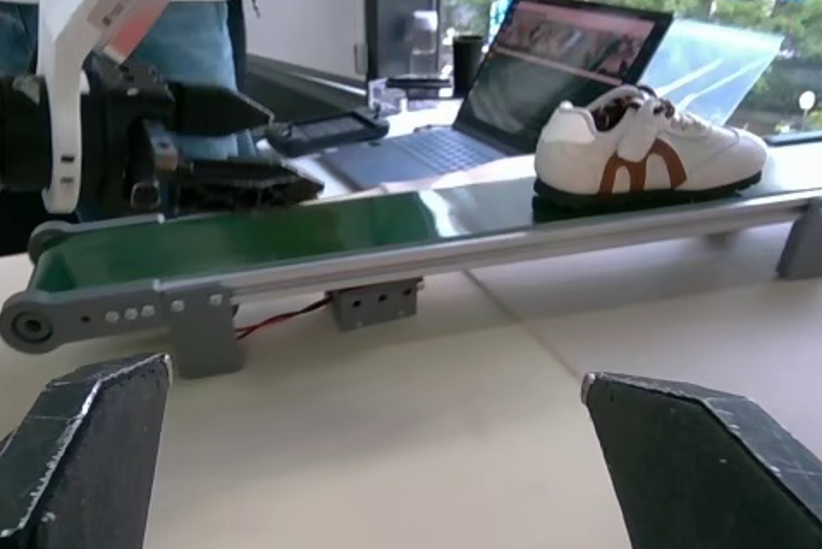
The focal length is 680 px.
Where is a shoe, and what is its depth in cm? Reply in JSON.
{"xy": [625, 150], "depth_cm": 39.1}
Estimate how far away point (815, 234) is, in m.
0.435
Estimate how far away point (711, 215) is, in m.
0.408
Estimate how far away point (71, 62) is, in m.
0.276
